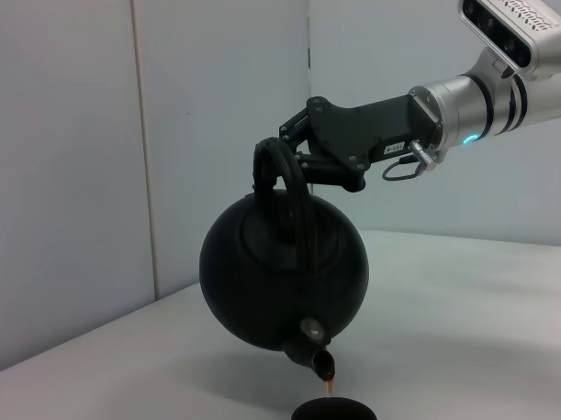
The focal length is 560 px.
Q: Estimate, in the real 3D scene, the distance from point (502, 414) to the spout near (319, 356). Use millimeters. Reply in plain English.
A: distance from point (502, 414) to the spout near (319, 356) is roughly 141 millimeters
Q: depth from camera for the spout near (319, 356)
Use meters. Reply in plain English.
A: The depth of the spout near (319, 356) is 0.344 meters.
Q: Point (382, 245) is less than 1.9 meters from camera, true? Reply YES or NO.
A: YES
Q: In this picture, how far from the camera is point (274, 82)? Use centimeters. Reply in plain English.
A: From where the picture was taken, point (274, 82) is about 83.6 centimeters away.
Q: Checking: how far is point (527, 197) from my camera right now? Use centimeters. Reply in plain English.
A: Point (527, 197) is at a depth of 82.1 centimeters.
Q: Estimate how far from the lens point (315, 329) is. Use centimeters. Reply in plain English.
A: Point (315, 329) is at a depth of 35.1 centimeters.
